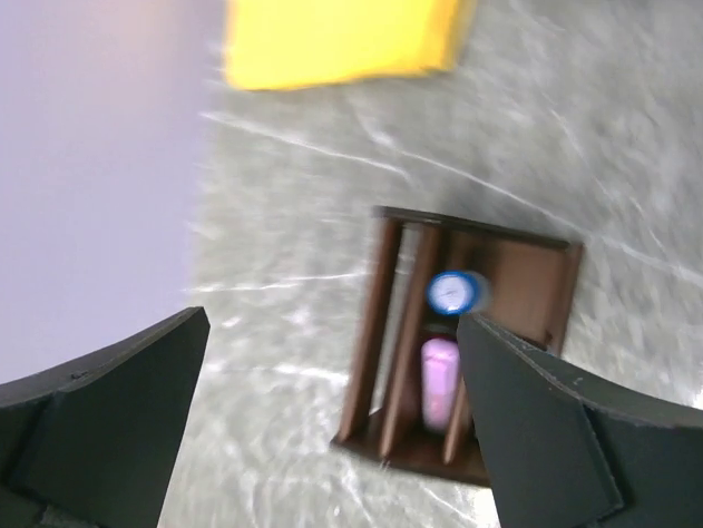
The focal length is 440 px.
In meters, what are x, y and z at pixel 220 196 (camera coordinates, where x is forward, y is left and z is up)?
(0.574, 0.173, 0.089)

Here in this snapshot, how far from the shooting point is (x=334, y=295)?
0.488 m

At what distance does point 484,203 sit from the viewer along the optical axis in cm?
41.9

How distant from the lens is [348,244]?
1.586 ft

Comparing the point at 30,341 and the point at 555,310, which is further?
the point at 30,341

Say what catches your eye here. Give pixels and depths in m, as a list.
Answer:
- pink eraser [439, 382]: 0.309 m
- blue-capped bottle [456, 292]: 0.282 m

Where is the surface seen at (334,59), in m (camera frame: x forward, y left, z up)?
(0.468, 0.018, 0.220)

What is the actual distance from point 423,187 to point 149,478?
1.263 ft

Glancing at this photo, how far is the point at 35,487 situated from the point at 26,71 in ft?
1.581

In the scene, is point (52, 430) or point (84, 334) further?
point (84, 334)

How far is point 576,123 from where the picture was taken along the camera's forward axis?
38.6 cm

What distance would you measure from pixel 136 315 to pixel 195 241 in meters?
0.122

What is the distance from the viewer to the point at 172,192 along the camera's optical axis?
0.570 m

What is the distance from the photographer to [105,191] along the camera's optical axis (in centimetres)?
49.1

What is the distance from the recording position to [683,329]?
343mm

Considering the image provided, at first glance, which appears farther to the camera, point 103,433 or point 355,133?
point 355,133

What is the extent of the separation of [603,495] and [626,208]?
0.366 meters

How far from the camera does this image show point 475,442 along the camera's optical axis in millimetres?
350
